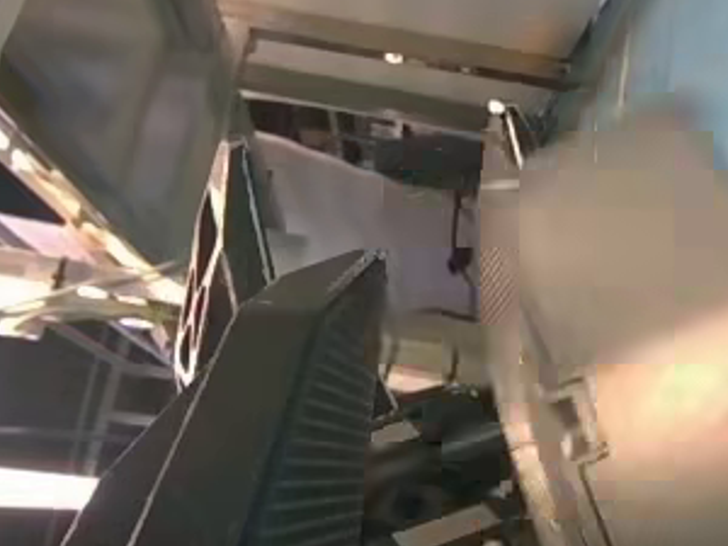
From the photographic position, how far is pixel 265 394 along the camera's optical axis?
0.254 feet

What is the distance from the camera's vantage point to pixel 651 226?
0.319 ft

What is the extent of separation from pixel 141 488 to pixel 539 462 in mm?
42

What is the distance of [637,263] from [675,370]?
0.46 inches

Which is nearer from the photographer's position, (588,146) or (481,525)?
(588,146)

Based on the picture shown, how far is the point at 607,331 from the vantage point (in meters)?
0.095

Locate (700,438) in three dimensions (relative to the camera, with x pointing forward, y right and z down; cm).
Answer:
(9.0, 3.2, 1.6)

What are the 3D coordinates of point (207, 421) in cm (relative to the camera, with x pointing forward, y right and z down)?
(7.6, -1.1, 1.1)

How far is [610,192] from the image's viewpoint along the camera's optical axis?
3.98 inches

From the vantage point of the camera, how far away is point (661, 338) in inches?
3.67

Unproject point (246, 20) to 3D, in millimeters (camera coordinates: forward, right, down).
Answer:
(1089, -132, -285)

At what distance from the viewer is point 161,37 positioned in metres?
0.938

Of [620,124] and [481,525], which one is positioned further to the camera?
[481,525]

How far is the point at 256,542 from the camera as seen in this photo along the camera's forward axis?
0.068 metres

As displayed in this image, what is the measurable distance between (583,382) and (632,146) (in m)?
0.028

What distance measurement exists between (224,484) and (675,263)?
50mm

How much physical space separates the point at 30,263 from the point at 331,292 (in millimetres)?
997

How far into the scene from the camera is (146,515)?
70mm

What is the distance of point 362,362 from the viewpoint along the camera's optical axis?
101mm
